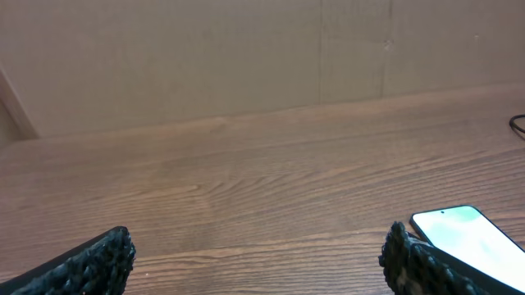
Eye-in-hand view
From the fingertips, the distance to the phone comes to 28 cm.
